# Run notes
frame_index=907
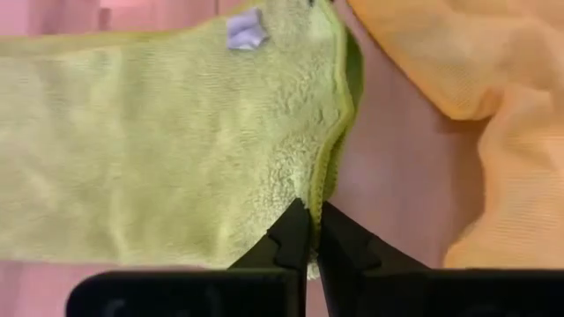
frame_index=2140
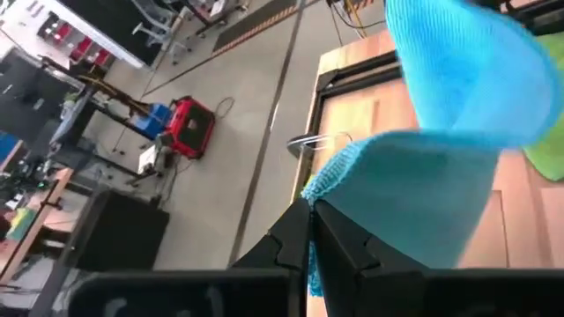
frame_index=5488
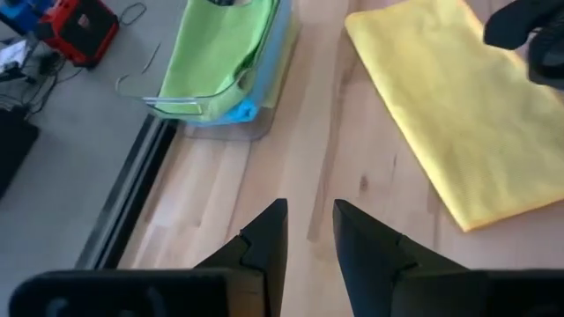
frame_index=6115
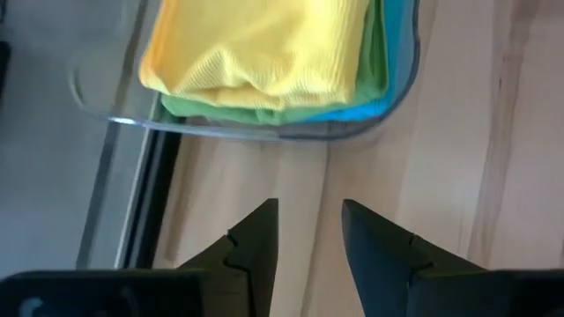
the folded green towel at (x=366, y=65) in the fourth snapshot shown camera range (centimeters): 13.8
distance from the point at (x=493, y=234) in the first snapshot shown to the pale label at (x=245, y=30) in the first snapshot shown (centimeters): 17.4
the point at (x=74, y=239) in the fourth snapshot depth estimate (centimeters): 145.9
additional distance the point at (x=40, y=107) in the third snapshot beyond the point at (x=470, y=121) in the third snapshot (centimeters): 193.9
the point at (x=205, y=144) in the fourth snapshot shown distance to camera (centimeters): 24.2
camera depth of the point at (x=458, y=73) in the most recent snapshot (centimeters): 18.5
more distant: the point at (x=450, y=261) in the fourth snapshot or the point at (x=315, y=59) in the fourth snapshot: point at (x=315, y=59) in the fourth snapshot
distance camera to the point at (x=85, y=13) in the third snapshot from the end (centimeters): 408.8
